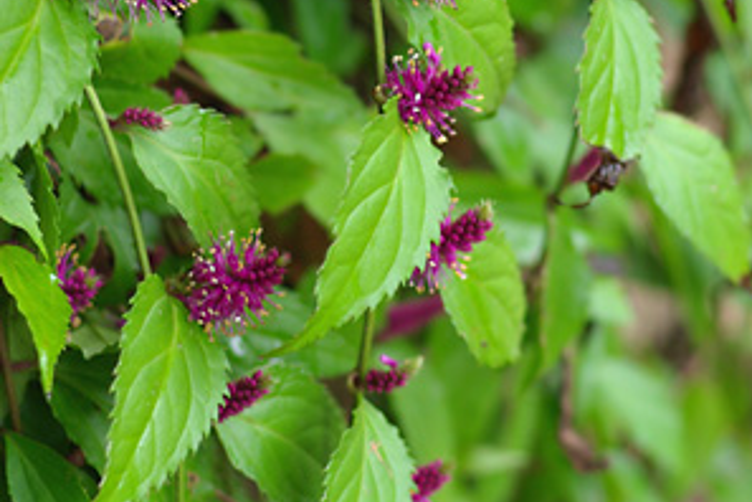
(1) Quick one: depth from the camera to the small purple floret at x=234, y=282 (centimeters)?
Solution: 35.5
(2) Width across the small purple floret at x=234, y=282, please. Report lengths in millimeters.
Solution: 16
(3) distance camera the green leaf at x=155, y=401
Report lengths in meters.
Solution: 0.345
